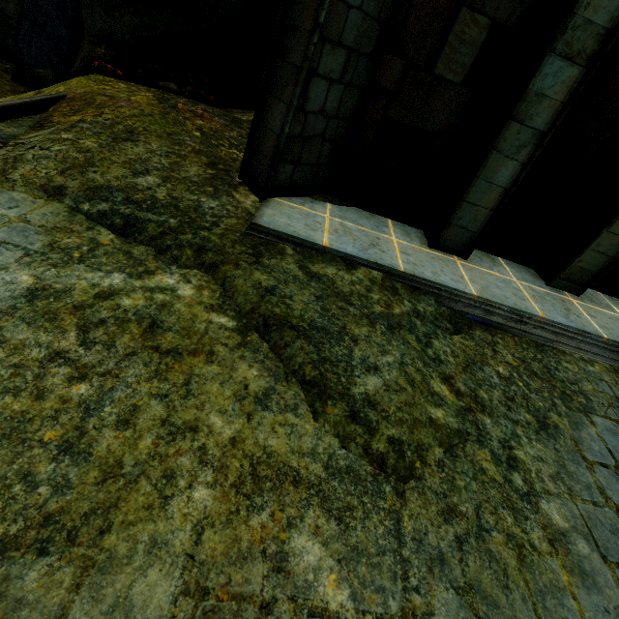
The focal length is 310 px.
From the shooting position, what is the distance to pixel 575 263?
5160 millimetres

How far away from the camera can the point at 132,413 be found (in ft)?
6.93

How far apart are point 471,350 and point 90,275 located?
14.0 ft

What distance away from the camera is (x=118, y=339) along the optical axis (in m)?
2.48

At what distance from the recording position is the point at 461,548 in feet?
6.97

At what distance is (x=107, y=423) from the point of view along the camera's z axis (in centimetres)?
202

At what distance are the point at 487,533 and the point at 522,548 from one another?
28cm

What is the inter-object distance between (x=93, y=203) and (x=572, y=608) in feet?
18.1

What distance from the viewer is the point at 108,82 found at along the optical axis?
6.12m

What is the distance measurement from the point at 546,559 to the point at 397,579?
1.26 metres

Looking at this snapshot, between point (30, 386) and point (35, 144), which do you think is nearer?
point (30, 386)

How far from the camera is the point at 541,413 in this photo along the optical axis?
339 cm

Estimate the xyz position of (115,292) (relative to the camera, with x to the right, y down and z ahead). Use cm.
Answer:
(-177, -15, 282)

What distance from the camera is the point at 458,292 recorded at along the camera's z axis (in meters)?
4.34

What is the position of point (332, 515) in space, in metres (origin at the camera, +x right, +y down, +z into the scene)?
(0.15, 1.35, 2.03)

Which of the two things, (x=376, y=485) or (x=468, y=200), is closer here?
(x=376, y=485)

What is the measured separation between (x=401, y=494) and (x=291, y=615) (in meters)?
1.03

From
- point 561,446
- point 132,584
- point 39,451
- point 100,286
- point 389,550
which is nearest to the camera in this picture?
point 132,584

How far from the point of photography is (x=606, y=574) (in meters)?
2.30

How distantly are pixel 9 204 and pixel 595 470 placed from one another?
651cm

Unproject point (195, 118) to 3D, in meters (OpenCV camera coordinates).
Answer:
(-2.17, -3.65, 5.91)

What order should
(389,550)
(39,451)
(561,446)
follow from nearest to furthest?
(39,451)
(389,550)
(561,446)
